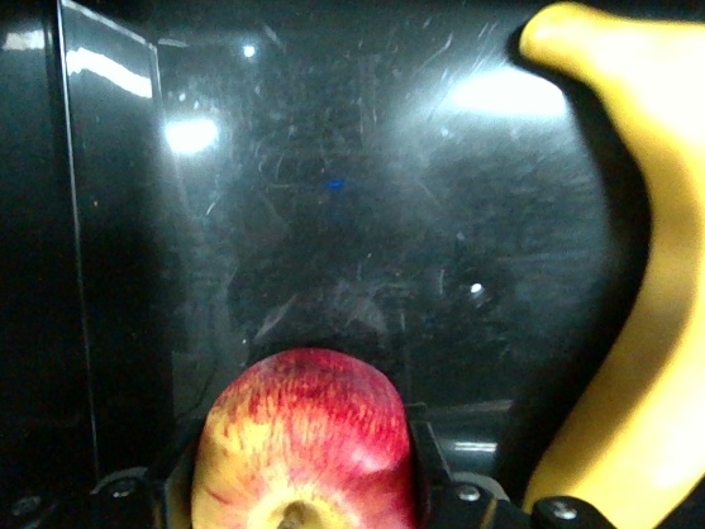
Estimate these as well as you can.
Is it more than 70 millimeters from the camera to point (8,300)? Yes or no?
yes
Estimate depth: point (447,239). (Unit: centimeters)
The z-distance from the camera to point (447,239) is 17.9 centimeters.
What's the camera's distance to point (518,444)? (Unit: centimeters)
Point (518,444) appears at a camera distance of 19.4 centimeters.
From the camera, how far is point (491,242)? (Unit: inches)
The camera is separated from point (491,242) by 7.0 inches.
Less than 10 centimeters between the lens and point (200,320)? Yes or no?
no
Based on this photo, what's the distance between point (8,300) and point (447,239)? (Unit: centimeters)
Point (8,300) and point (447,239) are 14.6 centimeters apart.
